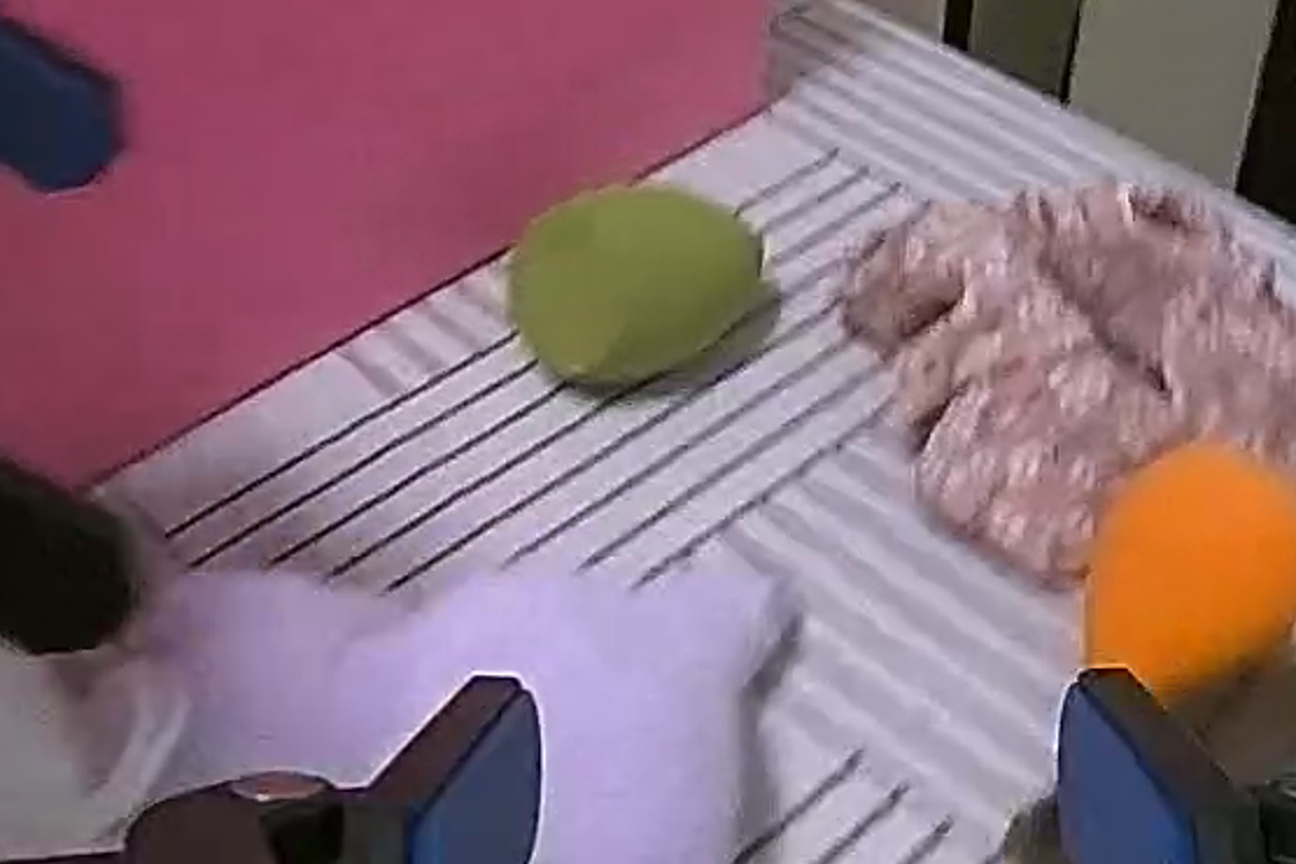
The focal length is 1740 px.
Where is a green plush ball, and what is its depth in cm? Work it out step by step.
Position in the image: (635, 287)
Endpoints: (506, 312), (762, 261)
Span in pixels = √((762 - 506)² + (312 - 261)²) = 261 px
Physical span ≈ 5.4 cm
Distance = focal length × physical span / span in pixels = 1740 × 5.4 / 261 = 36.0 cm
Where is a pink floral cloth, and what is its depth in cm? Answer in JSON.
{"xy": [1101, 369], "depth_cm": 32.7}
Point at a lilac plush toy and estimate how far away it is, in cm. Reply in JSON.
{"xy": [588, 718], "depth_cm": 25.0}
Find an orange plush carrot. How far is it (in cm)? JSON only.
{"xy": [1194, 555], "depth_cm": 29.4}
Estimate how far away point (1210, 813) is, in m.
0.105
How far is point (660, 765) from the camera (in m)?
0.245
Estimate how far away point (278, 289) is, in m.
0.346
